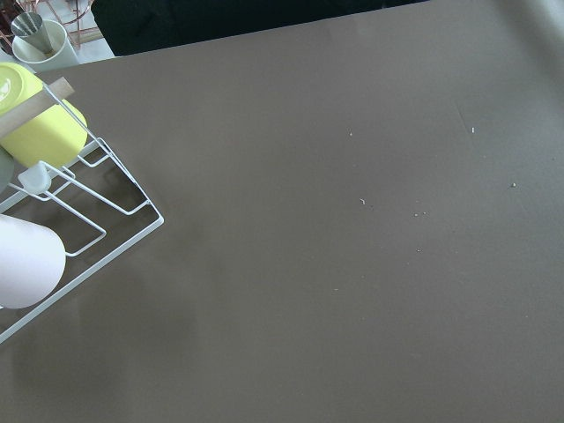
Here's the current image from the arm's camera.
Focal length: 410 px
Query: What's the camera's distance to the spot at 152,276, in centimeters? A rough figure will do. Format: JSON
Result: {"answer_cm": 44}
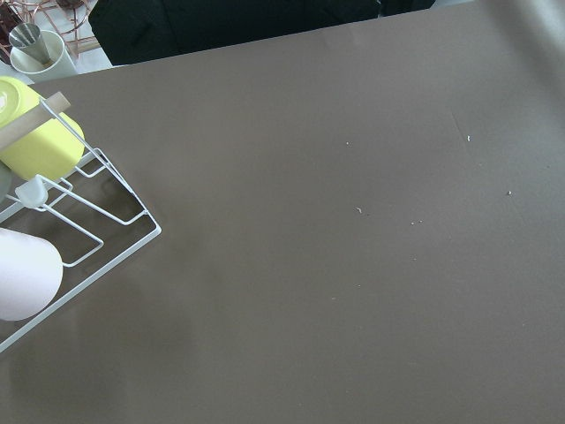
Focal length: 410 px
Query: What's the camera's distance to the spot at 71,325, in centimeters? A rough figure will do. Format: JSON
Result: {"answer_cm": 43}
